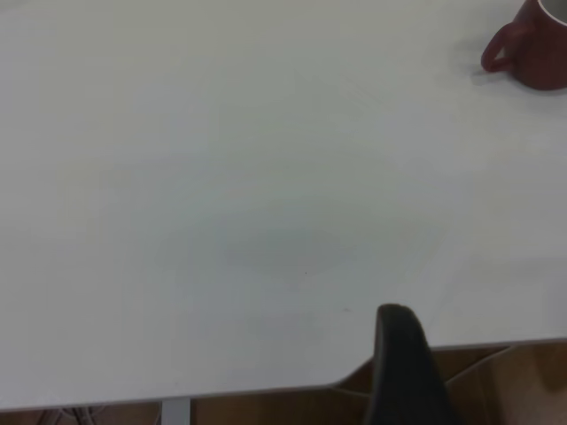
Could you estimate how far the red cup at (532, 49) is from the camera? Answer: Depth: 53.5 centimetres.
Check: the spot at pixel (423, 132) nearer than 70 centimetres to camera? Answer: yes
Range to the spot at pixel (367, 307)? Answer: About 47.6 centimetres.
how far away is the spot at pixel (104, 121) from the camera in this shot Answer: About 56.5 centimetres.
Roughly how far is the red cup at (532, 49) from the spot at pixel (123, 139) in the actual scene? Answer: ~41.6 centimetres
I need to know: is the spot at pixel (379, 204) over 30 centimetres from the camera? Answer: yes
